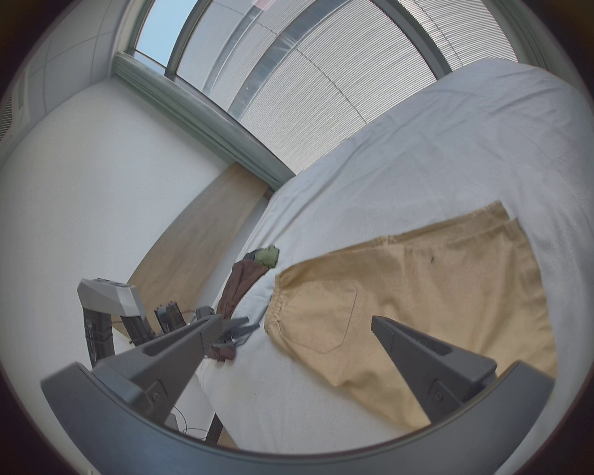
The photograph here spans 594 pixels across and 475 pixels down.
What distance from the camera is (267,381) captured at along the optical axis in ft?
0.86

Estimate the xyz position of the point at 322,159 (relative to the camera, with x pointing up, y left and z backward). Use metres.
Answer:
(0.529, -0.175, -1.009)

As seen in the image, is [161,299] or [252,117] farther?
[252,117]

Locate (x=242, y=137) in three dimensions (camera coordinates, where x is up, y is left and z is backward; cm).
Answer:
(80.6, 43.5, -112.3)

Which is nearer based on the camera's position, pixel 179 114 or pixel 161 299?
pixel 161 299

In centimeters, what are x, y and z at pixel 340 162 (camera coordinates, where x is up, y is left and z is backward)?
(35.3, -20.5, -69.3)

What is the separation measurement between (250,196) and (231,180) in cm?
21.5

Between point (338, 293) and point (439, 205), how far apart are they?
23.2cm

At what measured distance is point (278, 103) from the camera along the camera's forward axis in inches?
37.36

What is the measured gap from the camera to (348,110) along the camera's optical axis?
2.878ft

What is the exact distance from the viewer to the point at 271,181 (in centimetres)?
139.2

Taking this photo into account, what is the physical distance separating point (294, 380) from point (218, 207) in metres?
1.14

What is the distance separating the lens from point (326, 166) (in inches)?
32.82

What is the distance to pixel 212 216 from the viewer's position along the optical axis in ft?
3.43

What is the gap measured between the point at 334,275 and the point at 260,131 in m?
1.32

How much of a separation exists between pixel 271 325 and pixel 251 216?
105.7 cm

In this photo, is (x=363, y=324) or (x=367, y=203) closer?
(x=363, y=324)

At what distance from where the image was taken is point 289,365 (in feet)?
0.85

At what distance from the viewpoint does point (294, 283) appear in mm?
354

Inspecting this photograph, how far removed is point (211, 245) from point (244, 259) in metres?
0.49

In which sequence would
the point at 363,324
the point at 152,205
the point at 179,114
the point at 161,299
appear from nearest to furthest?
1. the point at 363,324
2. the point at 161,299
3. the point at 152,205
4. the point at 179,114

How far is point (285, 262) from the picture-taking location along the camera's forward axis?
1.718 feet

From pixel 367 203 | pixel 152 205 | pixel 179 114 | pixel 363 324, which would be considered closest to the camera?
pixel 363 324
